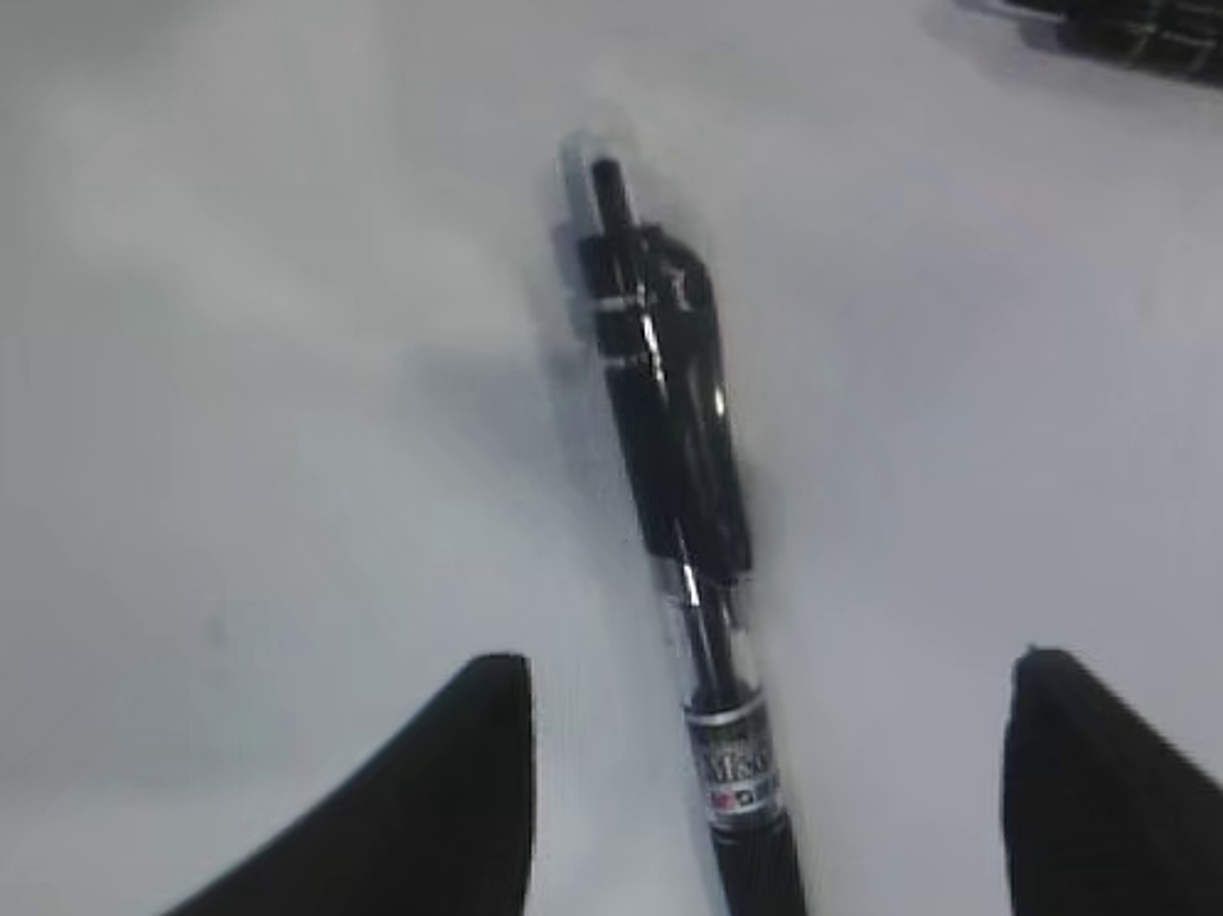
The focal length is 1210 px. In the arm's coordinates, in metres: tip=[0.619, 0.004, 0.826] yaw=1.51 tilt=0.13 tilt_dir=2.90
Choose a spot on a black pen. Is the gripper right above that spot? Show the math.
Black pen: pixel (1175, 6)
Going straight down, the gripper lands at: (757, 576)
Offset right in the picture ≈ 0.050 m
Offset up in the picture ≈ 0.073 m
Picture right, in the arm's axes = (cos(yaw), sin(yaw)) = (cos(1.51), sin(1.51)) = (0.061, 0.998)
Picture up, in the arm's axes = (-sin(yaw), cos(yaw)) = (-0.998, 0.061)
Move = offset right × picture right + offset up × picture up = 0.050 × (0.061, 0.998) + 0.073 × (-0.998, 0.061) = (-0.070, 0.054) m
Goal = tip + move = (0.619, 0.004) + (-0.070, 0.054) = (0.549, 0.058) m
Length of the move = √((-0.070)² + 0.054²) = 0.088 m
Lined up (within 0.02 m)? 0.088 ≥ 0.02, so no
